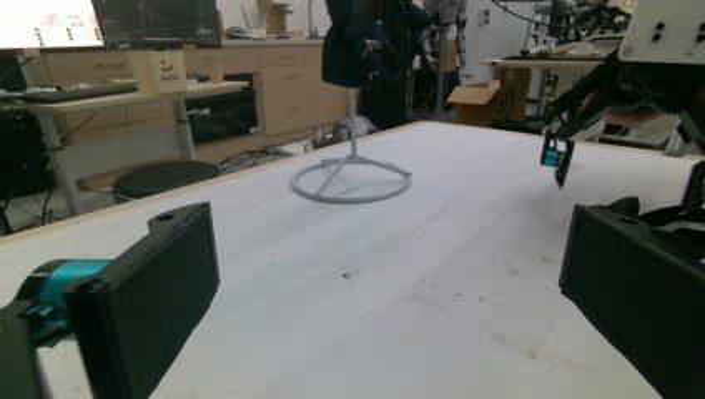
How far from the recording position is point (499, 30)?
3.70m

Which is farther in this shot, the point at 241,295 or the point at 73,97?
the point at 73,97

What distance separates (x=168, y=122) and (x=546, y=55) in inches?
79.71

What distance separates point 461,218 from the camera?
1.063 feet

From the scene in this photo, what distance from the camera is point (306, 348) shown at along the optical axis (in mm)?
188

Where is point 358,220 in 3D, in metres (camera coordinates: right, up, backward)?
(0.006, -0.020, -0.325)

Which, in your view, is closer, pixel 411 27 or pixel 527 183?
pixel 411 27

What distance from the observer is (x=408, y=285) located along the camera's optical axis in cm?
23.6

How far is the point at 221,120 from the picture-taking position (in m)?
2.65

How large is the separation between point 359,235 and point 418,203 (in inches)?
3.37

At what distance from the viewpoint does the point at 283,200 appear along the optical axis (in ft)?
1.22

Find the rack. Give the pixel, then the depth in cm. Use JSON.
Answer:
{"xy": [354, 177], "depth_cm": 43.0}

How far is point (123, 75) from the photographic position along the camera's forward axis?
200.4 cm

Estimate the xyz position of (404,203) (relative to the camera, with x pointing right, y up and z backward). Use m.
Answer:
(0.053, -0.006, -0.357)

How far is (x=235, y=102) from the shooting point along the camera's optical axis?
2.69 metres

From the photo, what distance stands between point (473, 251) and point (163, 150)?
1.95 m

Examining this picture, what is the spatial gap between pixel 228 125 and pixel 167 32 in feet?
3.54

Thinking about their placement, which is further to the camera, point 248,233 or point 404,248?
point 248,233
